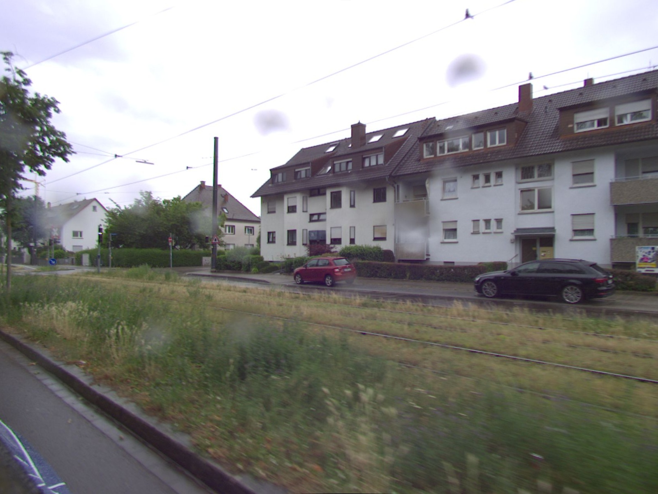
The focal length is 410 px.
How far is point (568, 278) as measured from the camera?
524 inches

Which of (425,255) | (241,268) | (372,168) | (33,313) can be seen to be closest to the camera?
(33,313)

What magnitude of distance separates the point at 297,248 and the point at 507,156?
18229 mm

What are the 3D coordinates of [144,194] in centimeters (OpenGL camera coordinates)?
(-2182, 601, -4993)

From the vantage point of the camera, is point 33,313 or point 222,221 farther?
point 222,221

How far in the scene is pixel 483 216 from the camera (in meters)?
24.7

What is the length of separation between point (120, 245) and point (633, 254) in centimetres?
5378

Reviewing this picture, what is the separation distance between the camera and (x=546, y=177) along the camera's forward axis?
882 inches

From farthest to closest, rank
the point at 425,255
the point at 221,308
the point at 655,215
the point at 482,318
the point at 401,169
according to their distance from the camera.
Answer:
the point at 401,169, the point at 425,255, the point at 655,215, the point at 221,308, the point at 482,318

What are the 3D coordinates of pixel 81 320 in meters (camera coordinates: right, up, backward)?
(-4.30, -1.25, -7.36)

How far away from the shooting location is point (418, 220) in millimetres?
27512

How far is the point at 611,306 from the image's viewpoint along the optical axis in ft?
41.1

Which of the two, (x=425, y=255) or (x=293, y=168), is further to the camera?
(x=293, y=168)

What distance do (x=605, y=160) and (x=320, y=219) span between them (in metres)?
21.7

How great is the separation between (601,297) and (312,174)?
26.3m

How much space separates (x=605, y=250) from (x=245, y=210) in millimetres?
58006

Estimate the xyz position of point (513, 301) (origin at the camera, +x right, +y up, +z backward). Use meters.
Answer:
(6.57, -1.91, -14.36)

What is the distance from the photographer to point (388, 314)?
10.9m

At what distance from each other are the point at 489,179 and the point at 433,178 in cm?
354

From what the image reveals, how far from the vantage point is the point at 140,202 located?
165ft

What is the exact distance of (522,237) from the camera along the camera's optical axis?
23.3 metres

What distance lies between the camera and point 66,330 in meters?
7.42

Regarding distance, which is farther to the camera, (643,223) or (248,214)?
(248,214)
